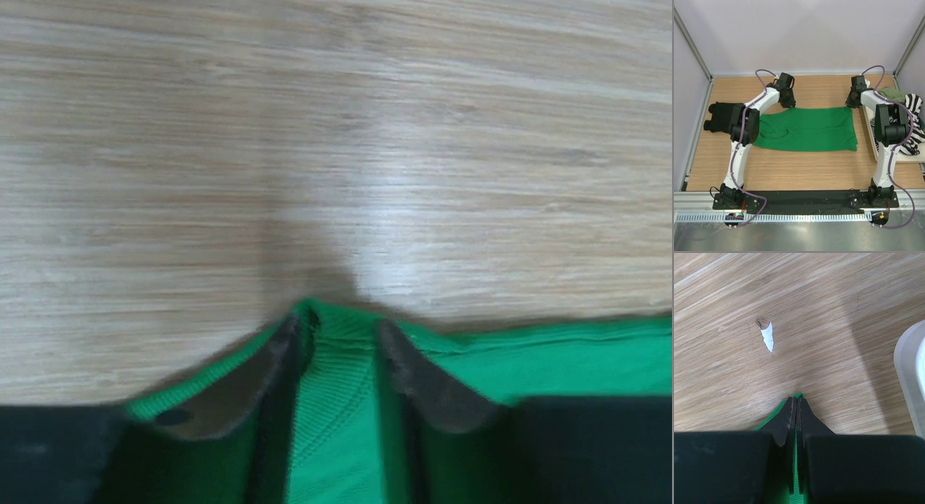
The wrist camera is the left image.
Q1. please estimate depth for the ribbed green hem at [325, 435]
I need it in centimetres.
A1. 17.1 centimeters, roughly.

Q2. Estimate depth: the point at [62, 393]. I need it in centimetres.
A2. Estimated at 14.8 centimeters.

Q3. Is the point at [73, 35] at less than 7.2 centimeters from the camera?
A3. no

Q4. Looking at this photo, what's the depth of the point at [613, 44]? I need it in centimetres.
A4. That's 15.2 centimeters.

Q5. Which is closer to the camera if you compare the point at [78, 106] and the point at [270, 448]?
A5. It's the point at [270, 448].

